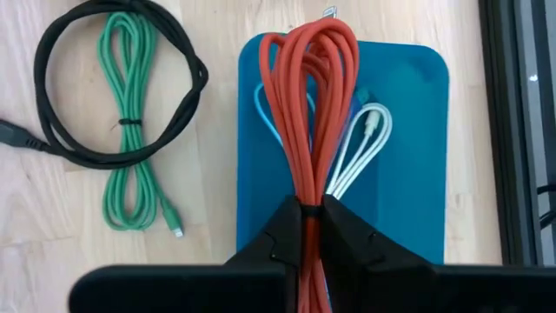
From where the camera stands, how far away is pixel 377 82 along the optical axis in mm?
200

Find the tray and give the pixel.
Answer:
(418, 175)

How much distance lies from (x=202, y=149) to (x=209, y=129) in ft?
0.054

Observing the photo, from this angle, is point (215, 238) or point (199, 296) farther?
point (215, 238)

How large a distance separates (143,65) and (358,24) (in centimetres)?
17.5

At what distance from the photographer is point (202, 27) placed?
21.9 centimetres

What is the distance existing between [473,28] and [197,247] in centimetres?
30.3

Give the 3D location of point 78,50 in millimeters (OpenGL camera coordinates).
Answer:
(-152, 80, -207)

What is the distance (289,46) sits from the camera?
0.309 feet

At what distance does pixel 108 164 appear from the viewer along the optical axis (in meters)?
0.194

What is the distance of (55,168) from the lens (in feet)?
0.668

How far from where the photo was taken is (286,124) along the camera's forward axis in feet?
0.321

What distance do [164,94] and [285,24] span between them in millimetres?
112

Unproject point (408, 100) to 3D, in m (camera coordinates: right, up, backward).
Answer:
(0.087, 0.039, -0.190)

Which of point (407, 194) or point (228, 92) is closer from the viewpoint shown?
point (407, 194)

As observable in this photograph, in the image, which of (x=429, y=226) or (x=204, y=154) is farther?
(x=204, y=154)

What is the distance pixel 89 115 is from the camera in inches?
8.15

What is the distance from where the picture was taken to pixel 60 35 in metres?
0.194
